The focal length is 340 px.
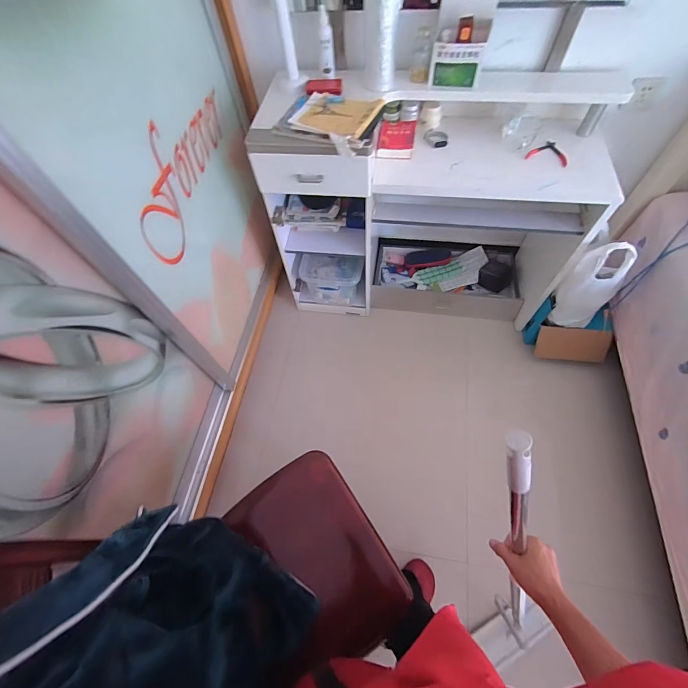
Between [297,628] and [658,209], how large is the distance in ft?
5.782

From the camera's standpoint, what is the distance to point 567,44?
0.974 m

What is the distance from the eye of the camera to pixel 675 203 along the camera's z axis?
121.5 cm

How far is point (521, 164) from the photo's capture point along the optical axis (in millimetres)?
1027

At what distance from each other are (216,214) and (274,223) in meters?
0.194

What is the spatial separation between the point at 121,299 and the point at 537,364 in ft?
5.232

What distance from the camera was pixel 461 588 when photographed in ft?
3.866

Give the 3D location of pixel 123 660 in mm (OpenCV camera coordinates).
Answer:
(-272, 391, 422)

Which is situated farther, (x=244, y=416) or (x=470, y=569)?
(x=244, y=416)

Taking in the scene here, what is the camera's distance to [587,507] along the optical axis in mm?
1382

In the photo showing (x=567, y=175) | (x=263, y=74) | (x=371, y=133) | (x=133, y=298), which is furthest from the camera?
(x=263, y=74)

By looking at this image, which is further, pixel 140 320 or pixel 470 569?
pixel 470 569

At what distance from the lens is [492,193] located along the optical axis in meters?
1.017

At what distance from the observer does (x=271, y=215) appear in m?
1.161

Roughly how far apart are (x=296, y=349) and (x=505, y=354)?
1.005 metres

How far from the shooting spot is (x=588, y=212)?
1.065 meters

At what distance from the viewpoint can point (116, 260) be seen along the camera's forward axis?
2.336 feet

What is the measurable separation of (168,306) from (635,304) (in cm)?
156.9

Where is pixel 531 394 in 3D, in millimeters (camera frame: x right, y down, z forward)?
(875, 235, 1589)

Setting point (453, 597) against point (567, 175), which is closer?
point (567, 175)

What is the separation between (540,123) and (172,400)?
1.396m

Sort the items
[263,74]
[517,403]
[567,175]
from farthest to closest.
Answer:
1. [517,403]
2. [263,74]
3. [567,175]

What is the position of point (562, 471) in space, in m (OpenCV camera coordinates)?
(0.966, 0.562, 1.505)
